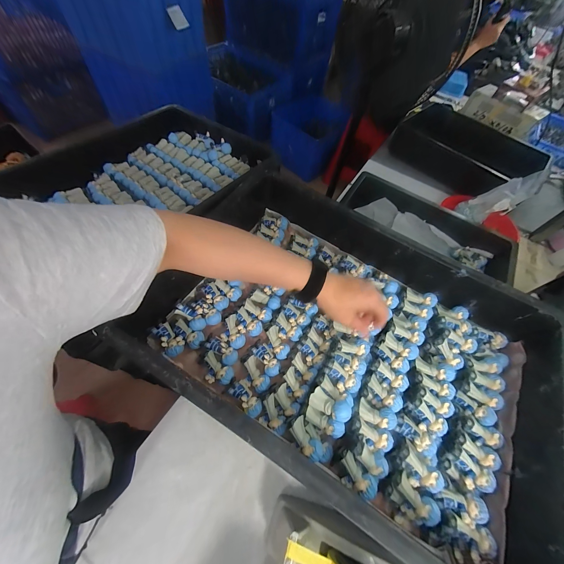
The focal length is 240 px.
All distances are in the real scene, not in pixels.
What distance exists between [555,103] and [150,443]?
2195 millimetres

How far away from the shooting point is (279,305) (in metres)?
0.45

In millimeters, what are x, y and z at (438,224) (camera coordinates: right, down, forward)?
(450, -166, 686)

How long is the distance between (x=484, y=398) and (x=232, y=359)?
40.0 centimetres

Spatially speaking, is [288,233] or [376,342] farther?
[288,233]

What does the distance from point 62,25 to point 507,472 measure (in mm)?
2821

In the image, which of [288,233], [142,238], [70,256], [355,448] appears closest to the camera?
[70,256]

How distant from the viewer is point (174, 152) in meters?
0.64

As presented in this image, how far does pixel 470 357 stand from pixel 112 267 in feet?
1.71

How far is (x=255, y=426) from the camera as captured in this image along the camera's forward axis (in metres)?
0.26

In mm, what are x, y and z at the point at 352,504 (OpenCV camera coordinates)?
(70, 223, 239)

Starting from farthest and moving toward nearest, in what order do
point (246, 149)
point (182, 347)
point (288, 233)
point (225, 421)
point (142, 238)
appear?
point (246, 149) → point (288, 233) → point (182, 347) → point (225, 421) → point (142, 238)

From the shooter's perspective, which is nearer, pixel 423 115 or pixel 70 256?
pixel 70 256

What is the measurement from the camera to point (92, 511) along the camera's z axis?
31.4 cm

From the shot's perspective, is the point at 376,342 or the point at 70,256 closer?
the point at 70,256

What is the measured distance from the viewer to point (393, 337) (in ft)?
1.33

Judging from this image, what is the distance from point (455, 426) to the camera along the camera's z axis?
364mm

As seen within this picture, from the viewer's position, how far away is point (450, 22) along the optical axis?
3.723ft

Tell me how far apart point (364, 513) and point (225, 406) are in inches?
6.79

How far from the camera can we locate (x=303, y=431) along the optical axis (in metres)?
0.33

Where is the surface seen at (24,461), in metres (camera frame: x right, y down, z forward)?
(-0.177, 0.123, 0.164)

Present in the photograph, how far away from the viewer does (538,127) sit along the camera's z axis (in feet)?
3.33

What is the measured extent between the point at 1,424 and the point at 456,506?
18.52 inches
